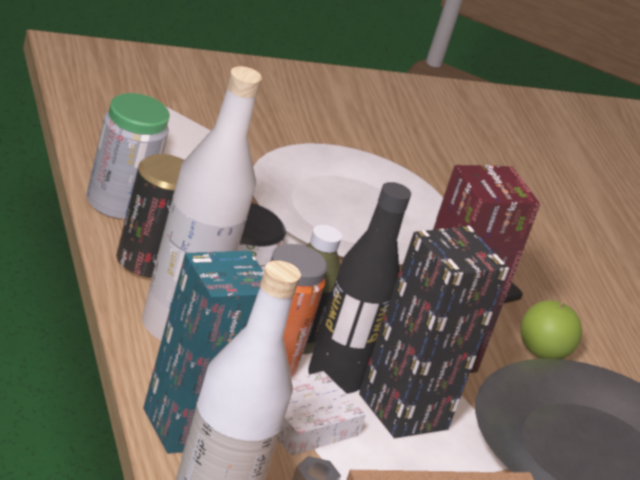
How far off is the box seen at column 198, row 335 from whoever took this picture?
(a) 1.90m
(b) 0.39m
(c) 0.86m
(a)
How far is the jar seen at column 125, row 149 from where the picture was taken?
(a) 2.23m
(b) 0.43m
(c) 1.29m
(d) 0.74m
(a)
I want to know how far the surface at column 637, row 120 is from the camera.
(a) 4.79m
(b) 2.83m
(b)
Is the surface at column 267, row 228 farther from the camera than the surface at column 54, row 422?
(a) Yes
(b) No
(b)
Is it more than 4m from the camera to the bottle seen at column 207, row 196?
(a) Yes
(b) No
(b)
